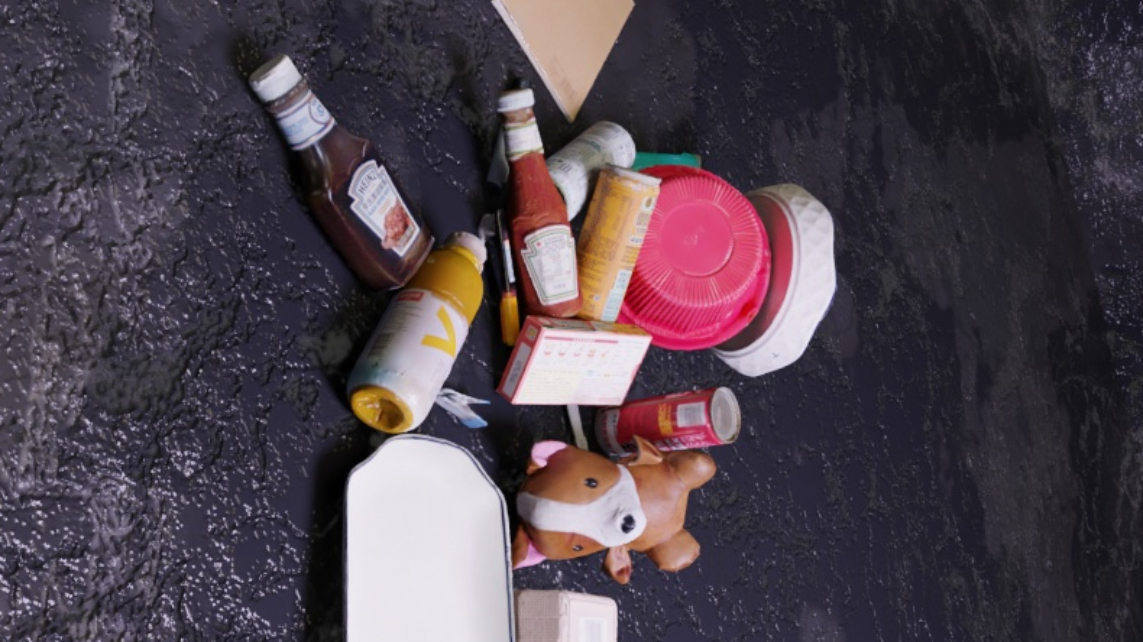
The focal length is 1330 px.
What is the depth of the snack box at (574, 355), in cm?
121.5
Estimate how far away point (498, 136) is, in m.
1.222
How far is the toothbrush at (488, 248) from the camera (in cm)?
115.7
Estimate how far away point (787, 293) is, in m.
1.375
